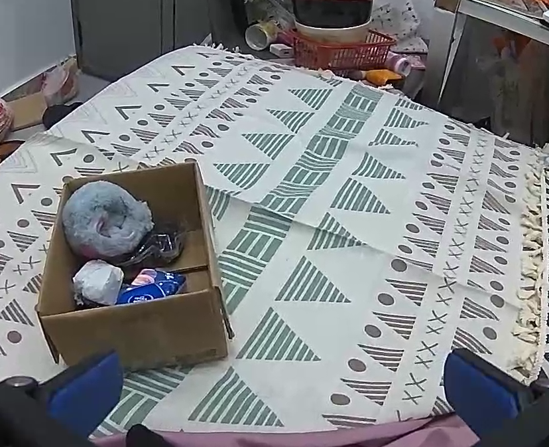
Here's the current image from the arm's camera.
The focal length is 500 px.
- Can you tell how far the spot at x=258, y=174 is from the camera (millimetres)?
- roughly 683 mm
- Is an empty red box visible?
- no
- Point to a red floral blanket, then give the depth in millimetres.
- not in the image
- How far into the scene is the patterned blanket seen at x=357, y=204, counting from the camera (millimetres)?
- roughly 630 mm
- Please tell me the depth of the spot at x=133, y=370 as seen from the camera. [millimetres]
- roughly 433 mm
